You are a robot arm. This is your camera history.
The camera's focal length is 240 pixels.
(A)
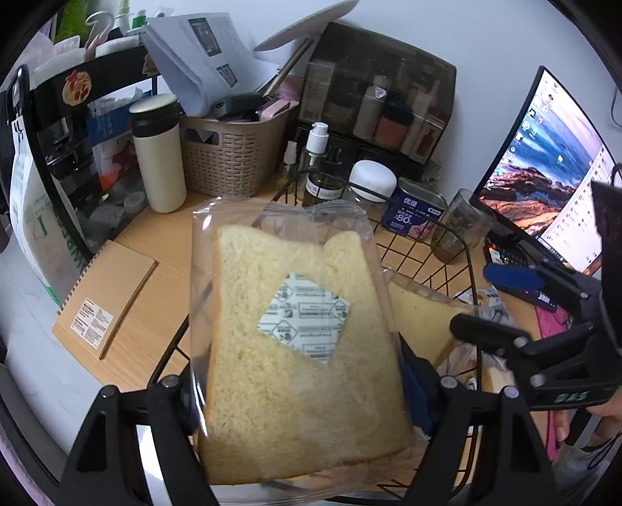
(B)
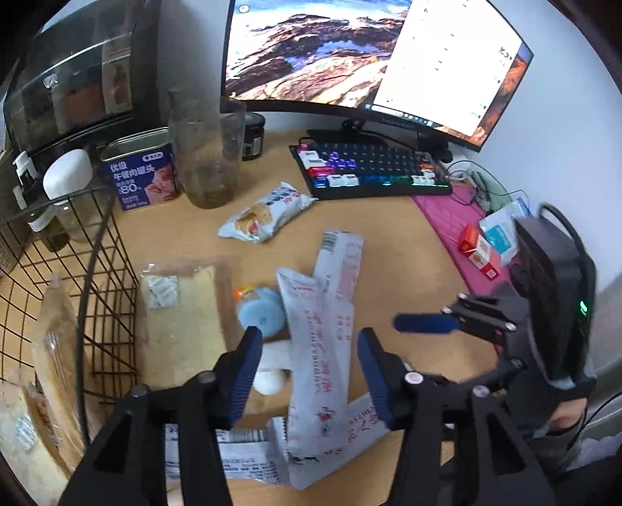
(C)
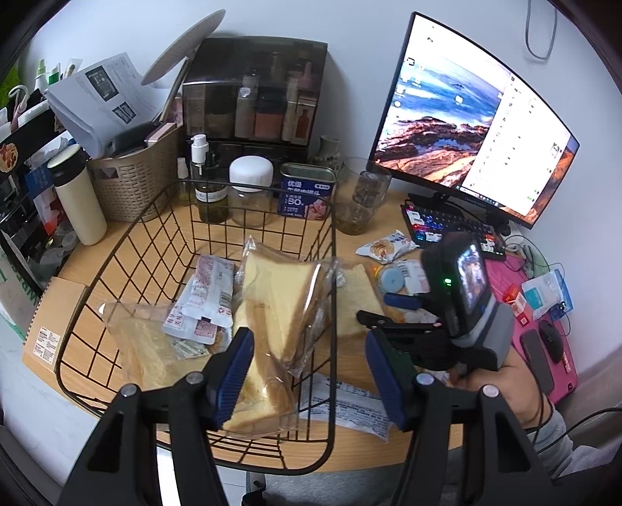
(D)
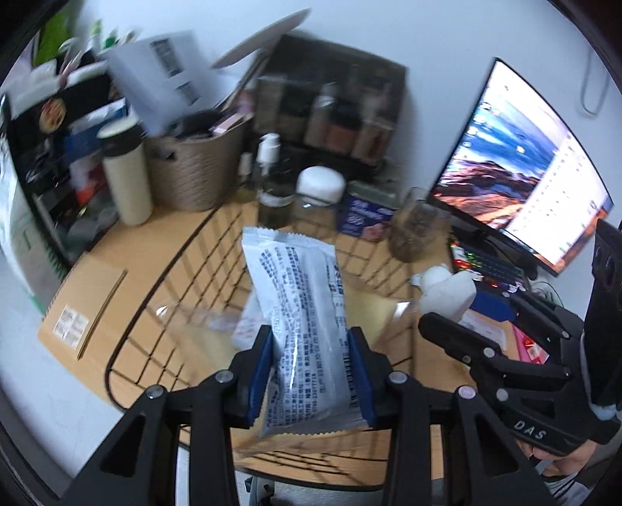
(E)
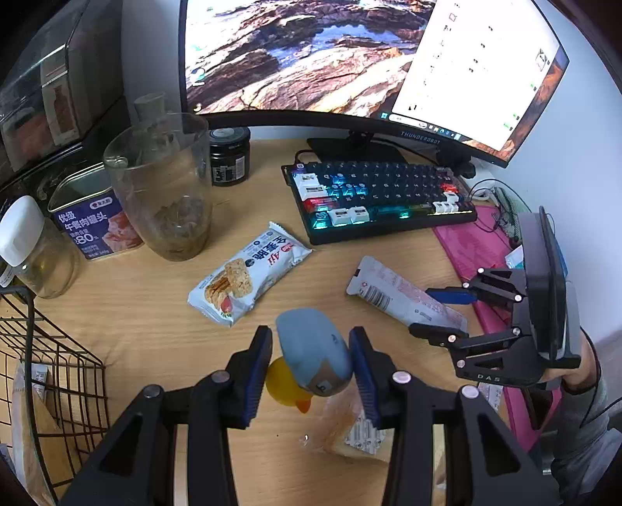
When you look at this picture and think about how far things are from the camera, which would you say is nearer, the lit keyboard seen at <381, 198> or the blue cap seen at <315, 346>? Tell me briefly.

The blue cap.

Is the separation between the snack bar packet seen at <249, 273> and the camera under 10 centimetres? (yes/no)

no

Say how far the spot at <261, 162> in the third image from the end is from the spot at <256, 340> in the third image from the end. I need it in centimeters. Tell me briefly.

The distance is about 27.0 centimetres.

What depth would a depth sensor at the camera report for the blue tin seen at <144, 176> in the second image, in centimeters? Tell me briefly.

Estimated at 22.2 centimetres.

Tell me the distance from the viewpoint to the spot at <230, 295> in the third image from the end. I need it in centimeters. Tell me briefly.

Around 24.9 centimetres.

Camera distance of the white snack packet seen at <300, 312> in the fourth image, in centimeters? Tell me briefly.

Its depth is about 11.0 centimetres.

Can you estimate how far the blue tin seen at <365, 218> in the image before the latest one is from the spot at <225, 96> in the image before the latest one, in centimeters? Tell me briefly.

They're about 39.6 centimetres apart.

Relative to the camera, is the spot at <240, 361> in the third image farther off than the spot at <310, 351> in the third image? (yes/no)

no

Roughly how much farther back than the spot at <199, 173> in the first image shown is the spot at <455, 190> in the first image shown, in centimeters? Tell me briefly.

Roughly 16.3 centimetres farther from the camera.

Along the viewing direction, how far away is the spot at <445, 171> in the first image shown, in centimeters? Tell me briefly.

The depth is 47.0 centimetres.

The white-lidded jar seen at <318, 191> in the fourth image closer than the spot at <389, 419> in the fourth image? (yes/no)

no

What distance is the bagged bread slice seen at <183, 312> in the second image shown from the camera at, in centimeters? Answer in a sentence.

The bagged bread slice seen at <183, 312> in the second image shown sits about 18.4 centimetres away.

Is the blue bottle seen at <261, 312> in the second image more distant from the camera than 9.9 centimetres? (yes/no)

yes

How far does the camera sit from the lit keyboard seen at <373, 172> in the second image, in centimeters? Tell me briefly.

35.2 centimetres from the camera.

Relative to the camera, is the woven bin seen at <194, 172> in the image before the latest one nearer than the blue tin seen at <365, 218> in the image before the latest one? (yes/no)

yes

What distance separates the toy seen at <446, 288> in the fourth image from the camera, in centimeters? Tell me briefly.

Around 12.6 centimetres.

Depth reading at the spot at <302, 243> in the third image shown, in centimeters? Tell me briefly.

Approximately 39.3 centimetres.

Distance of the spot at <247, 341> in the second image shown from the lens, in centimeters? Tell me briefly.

Approximately 10.7 centimetres.

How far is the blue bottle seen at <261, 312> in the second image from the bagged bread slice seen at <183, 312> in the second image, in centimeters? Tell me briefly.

Close to 7.1 centimetres.

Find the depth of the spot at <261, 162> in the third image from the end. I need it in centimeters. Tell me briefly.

Close to 34.3 centimetres.

